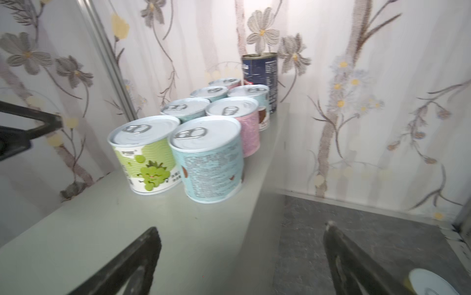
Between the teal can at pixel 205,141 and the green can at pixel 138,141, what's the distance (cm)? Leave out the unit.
7.3

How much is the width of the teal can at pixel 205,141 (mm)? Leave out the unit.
63

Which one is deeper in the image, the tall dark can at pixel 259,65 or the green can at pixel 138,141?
tall dark can

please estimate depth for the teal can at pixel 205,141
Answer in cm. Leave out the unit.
16.1

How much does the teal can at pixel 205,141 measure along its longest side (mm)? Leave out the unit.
96

